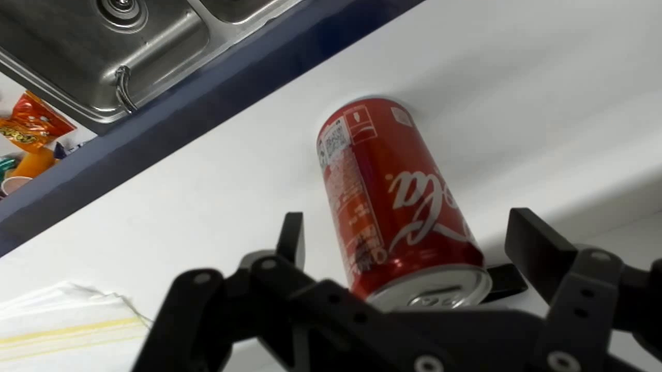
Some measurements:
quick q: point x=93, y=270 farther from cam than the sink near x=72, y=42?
Nope.
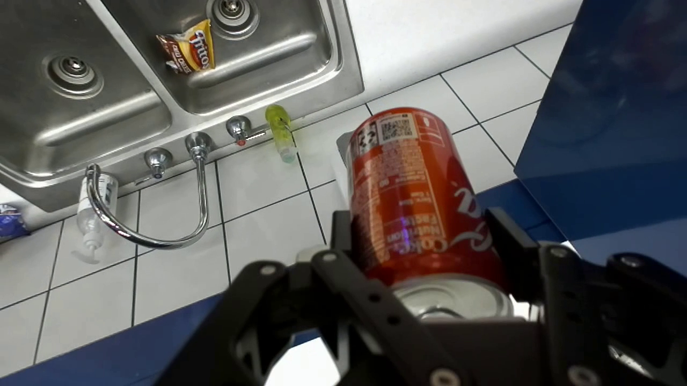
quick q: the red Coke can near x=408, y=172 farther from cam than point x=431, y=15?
Nope.
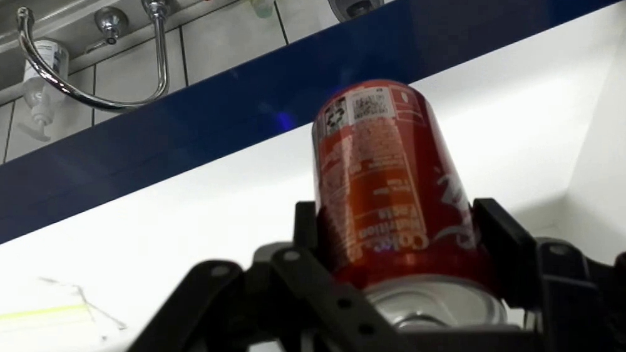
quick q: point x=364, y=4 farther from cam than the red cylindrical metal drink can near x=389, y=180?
Yep.
